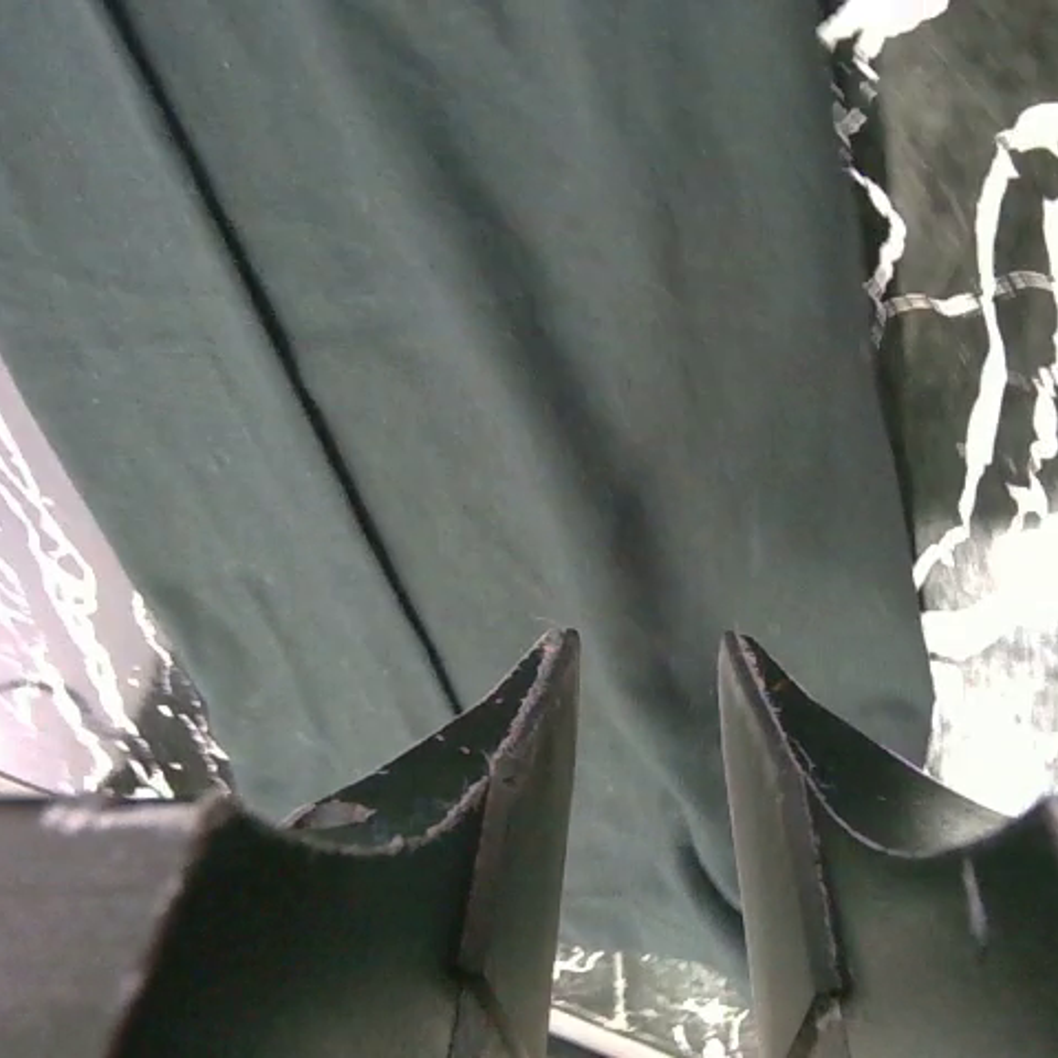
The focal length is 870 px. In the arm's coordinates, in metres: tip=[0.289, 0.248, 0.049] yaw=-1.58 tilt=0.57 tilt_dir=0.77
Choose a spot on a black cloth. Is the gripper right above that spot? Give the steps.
Black cloth: pixel (430, 331)
Going straight down, the gripper lands at: (725, 553)
Offset right in the image ≈ -0.067 m
Offset up in the image ≈ 0.041 m
Image right, in the arm's axes = (cos(yaw), sin(yaw)) = (cos(-1.58), sin(-1.58)) = (-0.009, -1.000)
Image up, in the arm's axes = (-sin(yaw), cos(yaw)) = (1.000, -0.009)
Move = offset right × image right + offset up × image up = -0.067 × (-0.009, -1.000) + 0.041 × (1.000, -0.009) = (0.042, 0.067) m
Goal = tip + move = (0.289, 0.248) + (0.042, 0.067) = (0.331, 0.315) m
Distance to move = √(0.042² + 0.067²) = 0.079 m
Lined up (within 0.02 m)? 0.079 ≥ 0.02, so no
